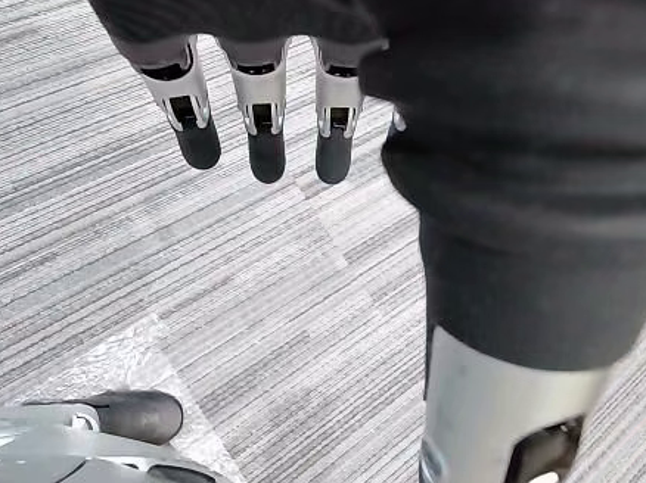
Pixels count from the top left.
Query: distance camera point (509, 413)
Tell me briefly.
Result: The distance from the camera to point (509, 413) is 6.8 centimeters.
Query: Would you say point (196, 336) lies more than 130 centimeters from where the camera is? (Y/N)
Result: N
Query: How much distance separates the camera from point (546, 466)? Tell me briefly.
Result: From the viewpoint of this photo, point (546, 466) is 7.3 centimeters away.
